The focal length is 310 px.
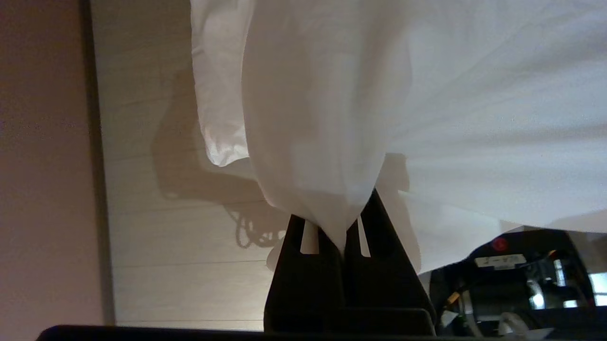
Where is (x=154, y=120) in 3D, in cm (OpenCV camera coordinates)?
(-52.2, -19.1, 108.3)

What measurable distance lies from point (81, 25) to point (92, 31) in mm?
46

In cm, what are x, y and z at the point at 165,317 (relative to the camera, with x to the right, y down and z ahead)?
(-50.2, 52.5, 111.8)

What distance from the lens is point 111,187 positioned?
1.135 m

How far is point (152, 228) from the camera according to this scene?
1.114 meters

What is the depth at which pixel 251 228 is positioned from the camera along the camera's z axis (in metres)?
1.028

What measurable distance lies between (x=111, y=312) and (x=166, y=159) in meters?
0.628

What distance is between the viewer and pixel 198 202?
106.9 cm

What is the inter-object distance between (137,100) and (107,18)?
1.008ft

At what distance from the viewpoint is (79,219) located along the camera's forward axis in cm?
104.5

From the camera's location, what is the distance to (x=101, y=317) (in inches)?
44.09

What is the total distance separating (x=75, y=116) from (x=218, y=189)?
1.756 feet

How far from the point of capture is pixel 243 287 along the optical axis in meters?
1.036

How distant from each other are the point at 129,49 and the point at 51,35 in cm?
21.0

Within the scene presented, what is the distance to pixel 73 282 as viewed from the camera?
3.349 ft

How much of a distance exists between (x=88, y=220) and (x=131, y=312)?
0.386 meters

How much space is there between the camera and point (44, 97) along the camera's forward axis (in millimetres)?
929

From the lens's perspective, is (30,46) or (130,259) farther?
(130,259)

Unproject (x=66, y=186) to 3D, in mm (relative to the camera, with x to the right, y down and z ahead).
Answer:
(-774, 40, 1002)
